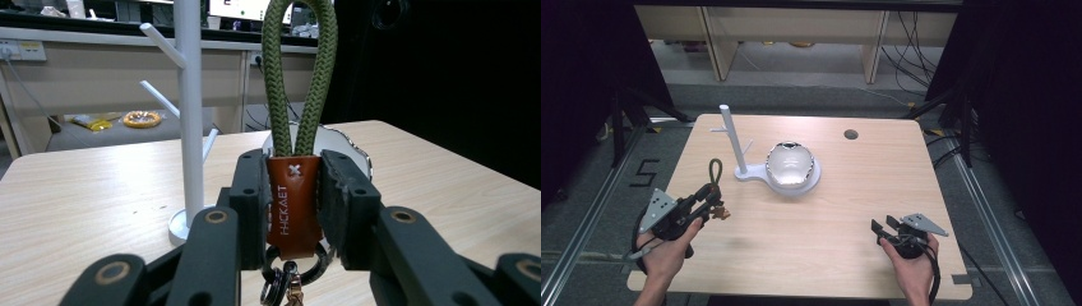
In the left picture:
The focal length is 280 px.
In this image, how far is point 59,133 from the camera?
1794 millimetres

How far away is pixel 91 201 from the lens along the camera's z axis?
1.131 feet

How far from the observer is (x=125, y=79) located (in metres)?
1.372

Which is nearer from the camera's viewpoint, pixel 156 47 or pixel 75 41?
pixel 75 41

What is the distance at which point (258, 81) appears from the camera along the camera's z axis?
1.661m

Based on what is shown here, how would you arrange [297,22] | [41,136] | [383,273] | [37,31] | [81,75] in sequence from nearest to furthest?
[383,273], [37,31], [81,75], [41,136], [297,22]

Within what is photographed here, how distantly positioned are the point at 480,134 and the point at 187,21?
1119mm

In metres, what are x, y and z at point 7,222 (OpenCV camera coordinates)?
(-0.286, 0.075, 0.299)

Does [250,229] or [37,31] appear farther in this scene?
[37,31]

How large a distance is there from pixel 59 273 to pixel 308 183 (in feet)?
0.907

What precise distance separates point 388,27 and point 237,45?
72.2 centimetres

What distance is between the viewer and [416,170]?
0.512 metres

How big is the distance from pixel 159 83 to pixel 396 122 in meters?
1.204

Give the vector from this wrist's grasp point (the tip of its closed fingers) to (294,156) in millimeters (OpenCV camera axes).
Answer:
(-1, -6, -13)

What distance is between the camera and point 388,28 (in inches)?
48.63

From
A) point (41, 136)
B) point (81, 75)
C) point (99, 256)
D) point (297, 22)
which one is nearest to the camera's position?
point (99, 256)

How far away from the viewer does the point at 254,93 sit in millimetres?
1689

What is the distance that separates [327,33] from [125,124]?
2196 mm

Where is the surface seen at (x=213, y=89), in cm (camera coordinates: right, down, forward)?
(-32.7, -36.4, 159.0)

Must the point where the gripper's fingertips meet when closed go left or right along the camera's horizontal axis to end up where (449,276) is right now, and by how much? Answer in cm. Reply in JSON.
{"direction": "right", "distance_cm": 2.4}

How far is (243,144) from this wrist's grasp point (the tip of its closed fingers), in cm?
43.7

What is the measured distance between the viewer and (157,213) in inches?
13.32

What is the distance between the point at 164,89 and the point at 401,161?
129.7cm

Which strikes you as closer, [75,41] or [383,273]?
[383,273]

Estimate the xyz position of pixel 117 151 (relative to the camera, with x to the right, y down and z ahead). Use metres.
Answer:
(-0.260, -0.004, 0.466)

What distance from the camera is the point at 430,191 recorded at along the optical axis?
0.446 meters

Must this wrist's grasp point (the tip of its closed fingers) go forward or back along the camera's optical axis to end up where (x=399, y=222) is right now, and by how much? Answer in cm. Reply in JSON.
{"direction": "back", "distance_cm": 4.6}
